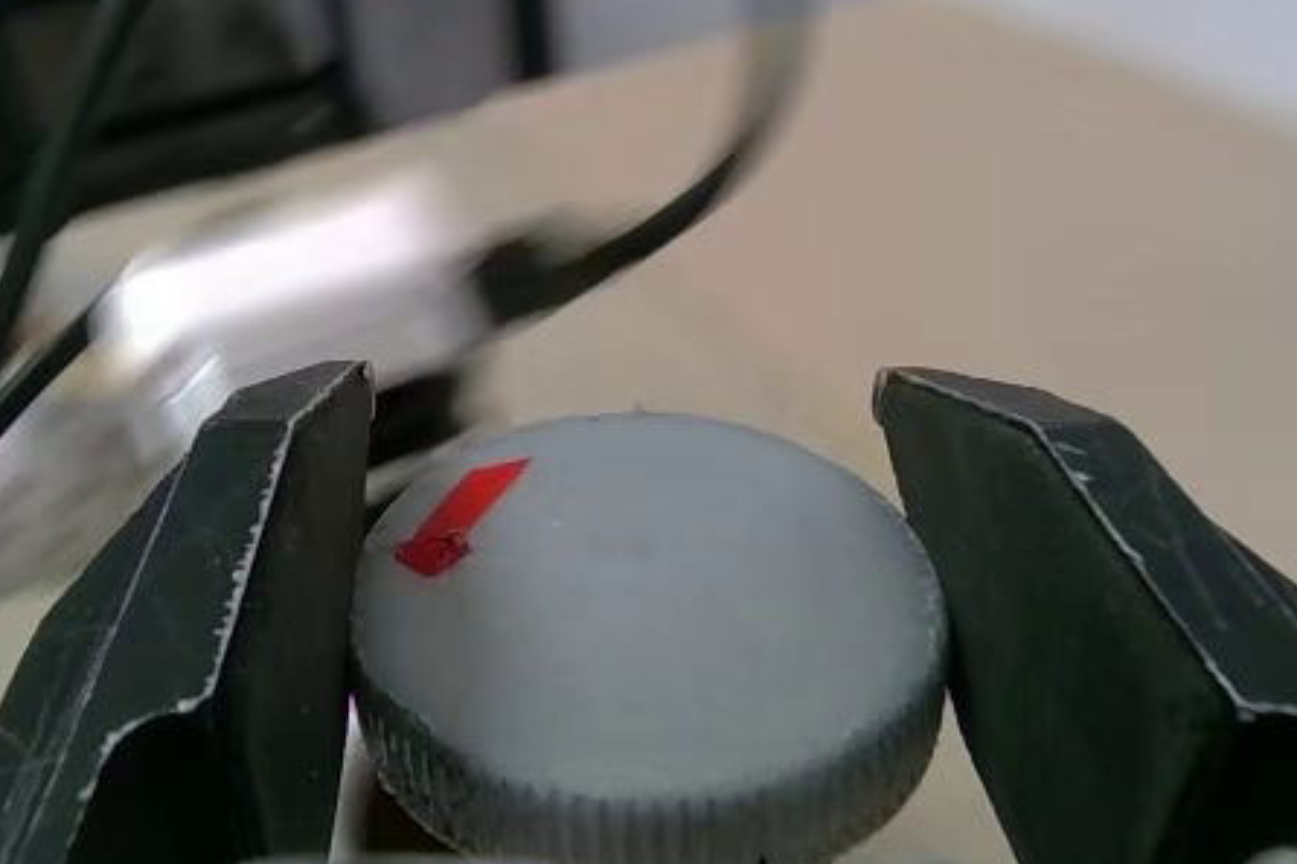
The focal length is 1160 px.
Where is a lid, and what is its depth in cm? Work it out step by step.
Position in the image: (638, 661)
Opposite edges: (353, 658), (946, 658)
Span in pixels = 946 − 353 = 593 px
Physical span ≈ 4.3 cm
Depth = focal length × physical span ÷ span in pixels = 1160 × 4.3 ÷ 593 = 8.4 cm
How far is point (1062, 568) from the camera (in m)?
0.071
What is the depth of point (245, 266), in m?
0.149
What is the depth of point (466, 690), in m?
0.083
